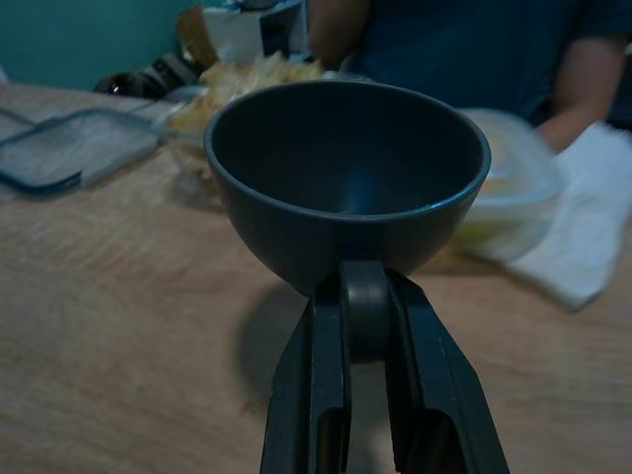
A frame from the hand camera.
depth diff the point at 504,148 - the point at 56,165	-10 cm.
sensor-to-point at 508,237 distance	23 cm.
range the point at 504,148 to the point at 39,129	45 cm.
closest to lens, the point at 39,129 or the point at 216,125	The point at 216,125.
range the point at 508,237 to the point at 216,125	18 cm.
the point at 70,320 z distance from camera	22 cm.
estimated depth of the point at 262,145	16 cm.
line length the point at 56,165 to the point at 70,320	20 cm.
